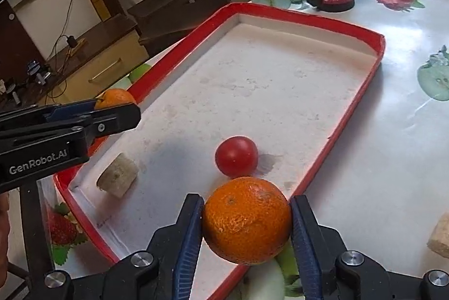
With two side-by-side cameras at this spot, which would have the bigger pixel offset between views: the small orange fruit at <246, 217> or the tomato at <235, 154>?

the small orange fruit

To get the tomato at <235, 154> sharp after focusing on the small orange fruit at <246, 217>, would the focus have to move closer in?

no

